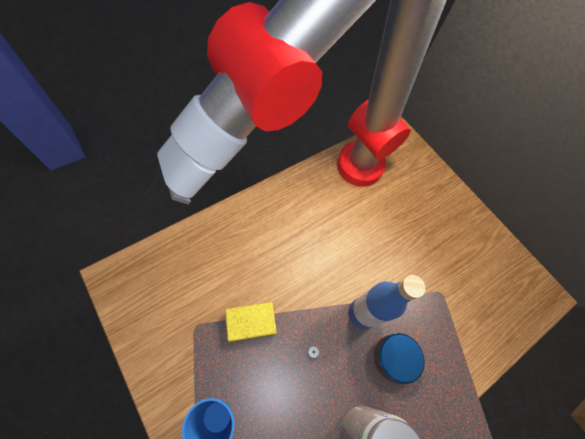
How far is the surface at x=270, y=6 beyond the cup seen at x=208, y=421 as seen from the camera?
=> It's 151.2 centimetres farther away.
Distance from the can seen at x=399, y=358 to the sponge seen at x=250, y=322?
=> Somewhere around 27.5 centimetres.
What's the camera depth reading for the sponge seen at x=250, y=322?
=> About 58.6 centimetres.
